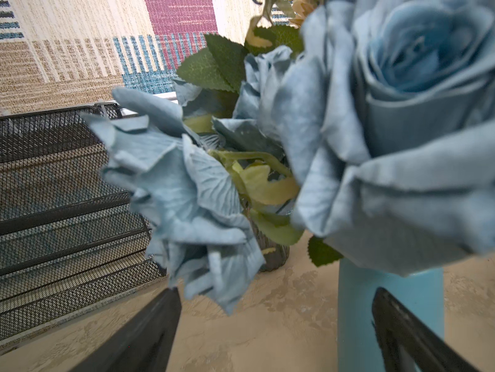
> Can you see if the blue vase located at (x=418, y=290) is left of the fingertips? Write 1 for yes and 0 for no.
0
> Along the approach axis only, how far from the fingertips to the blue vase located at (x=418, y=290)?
About 3.1 cm along the axis.
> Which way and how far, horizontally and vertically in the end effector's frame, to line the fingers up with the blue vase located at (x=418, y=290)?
It's 9.6 cm to the right and 3.6 cm down.
